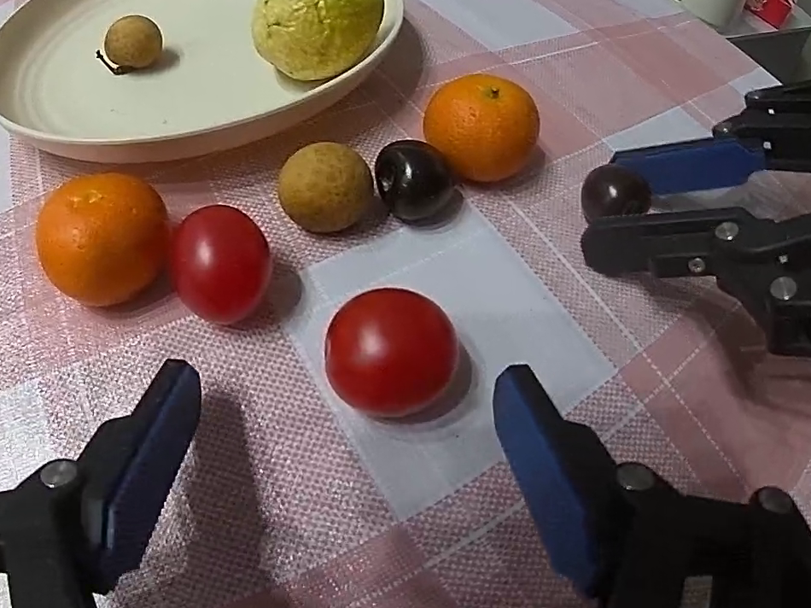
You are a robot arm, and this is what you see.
Q: Which side of centre would the small brown fruit @ (132, 41) appear on in a copy of this photo wrongly mirrored left-to-right once, right or left?
A: Right.
Q: If this scene were split into depth-ordered layers for compositing, would the layer for the small brown fruit @ (132, 41) sit above the layer for the red tomato @ (391, 352)?
A: No.
Q: Viewing this image upside down (turned, not mirrored), which side of the green-yellow fruit @ (317, 22) is the small brown fruit @ (132, 41) on, left or right?
A: Right.
Q: If the small brown fruit @ (132, 41) were put where the red tomato @ (391, 352) is and the red tomato @ (391, 352) where the small brown fruit @ (132, 41) is, would the red tomato @ (391, 352) be moving away from the camera?
A: Yes.
